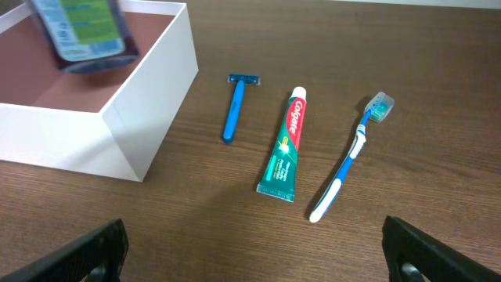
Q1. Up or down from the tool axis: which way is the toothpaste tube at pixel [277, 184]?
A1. down

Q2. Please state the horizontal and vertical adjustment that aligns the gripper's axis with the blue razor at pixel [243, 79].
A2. 0.009 m to the left / 0.004 m up

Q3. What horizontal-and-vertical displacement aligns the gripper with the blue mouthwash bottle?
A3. 0.151 m to the left / 0.070 m up

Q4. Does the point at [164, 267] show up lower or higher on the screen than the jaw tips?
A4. lower

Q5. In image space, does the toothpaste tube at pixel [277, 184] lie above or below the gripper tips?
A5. above

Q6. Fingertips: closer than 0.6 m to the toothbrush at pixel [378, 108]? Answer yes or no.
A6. yes

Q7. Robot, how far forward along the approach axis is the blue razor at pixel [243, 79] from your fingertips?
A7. ~0.270 m

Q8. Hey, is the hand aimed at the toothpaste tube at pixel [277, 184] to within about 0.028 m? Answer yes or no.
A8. no

